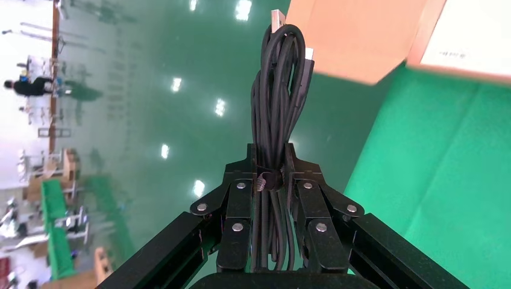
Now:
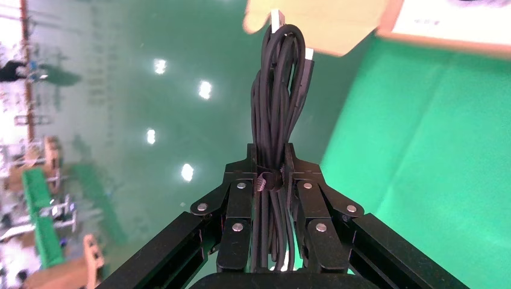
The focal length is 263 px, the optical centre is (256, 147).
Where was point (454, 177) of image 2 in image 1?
[484, 202]
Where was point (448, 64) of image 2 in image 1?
[476, 94]
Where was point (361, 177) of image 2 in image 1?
[388, 199]
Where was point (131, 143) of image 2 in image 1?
[146, 158]
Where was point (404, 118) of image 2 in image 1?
[431, 143]
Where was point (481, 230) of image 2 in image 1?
out of view
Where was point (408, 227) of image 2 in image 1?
[437, 250]
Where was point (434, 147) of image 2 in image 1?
[463, 172]
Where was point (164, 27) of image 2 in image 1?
[187, 49]
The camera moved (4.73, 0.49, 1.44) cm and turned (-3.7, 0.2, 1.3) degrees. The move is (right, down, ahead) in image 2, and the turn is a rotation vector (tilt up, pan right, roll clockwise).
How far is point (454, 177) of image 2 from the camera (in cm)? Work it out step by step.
In image 1: (484, 202)
Lens distortion: small
With the camera's turn undone = (484, 202) rotated by (3.7, -0.2, -1.3) degrees = (481, 179)
Disparity in x = 481 - 454 = 27 px
Pixels from centre = 481 - 256 = 225 px
Depth = (focal length * move right - pixels from centre * move ahead) / disparity = (263 * 4.73 - 225 * 1.44) / 27 = (1243.99 - 324) / 27 = 919.99 / 27 = 34.1 cm
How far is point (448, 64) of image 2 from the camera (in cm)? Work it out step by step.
In image 1: (476, 94)
Lens distortion: small
With the camera's turn undone = (476, 94) rotated by (3.7, -0.2, -1.3) degrees = (476, 71)
Disparity in x = 476 - 448 = 28 px
Pixels from centre = 476 - 256 = 220 px
Depth = (focal length * move right - pixels from centre * move ahead) / disparity = (263 * 4.73 - 220 * 1.44) / 28 = (1243.99 - 316.8) / 28 = 927.19 / 28 = 33.1 cm
